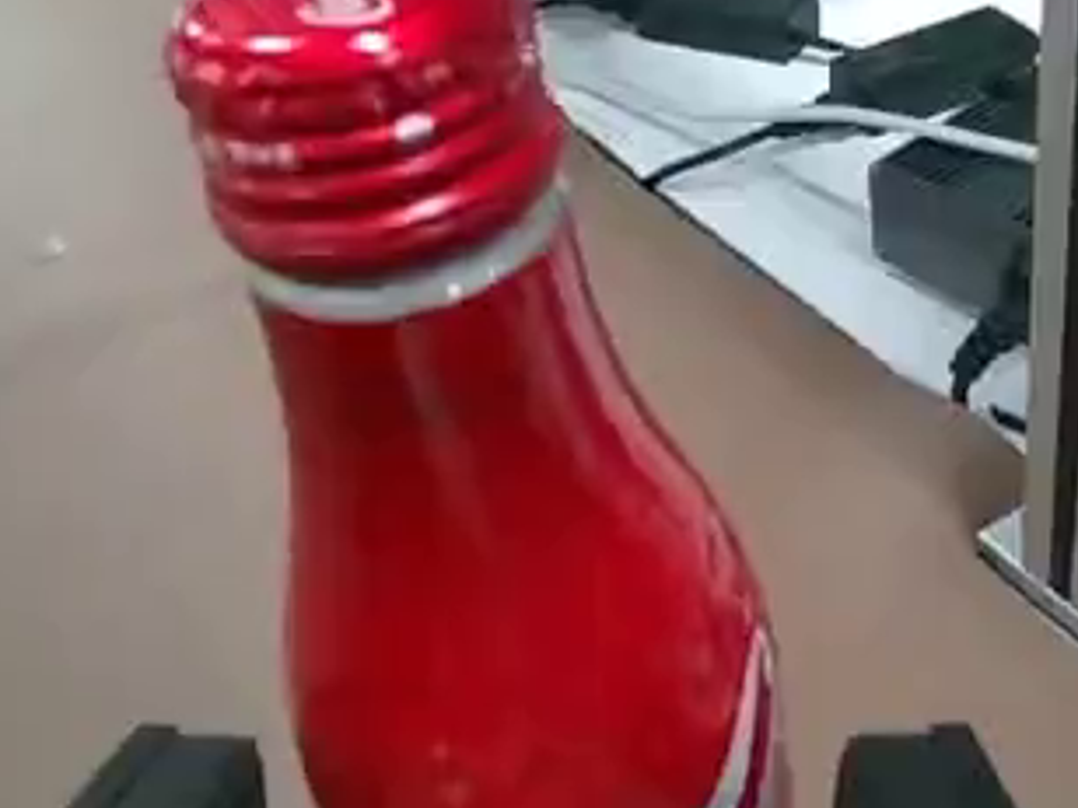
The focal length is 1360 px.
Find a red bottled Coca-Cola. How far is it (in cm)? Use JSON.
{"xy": [530, 645], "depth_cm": 11.9}
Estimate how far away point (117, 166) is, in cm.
81.8
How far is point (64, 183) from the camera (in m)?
0.81
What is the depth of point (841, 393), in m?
0.56
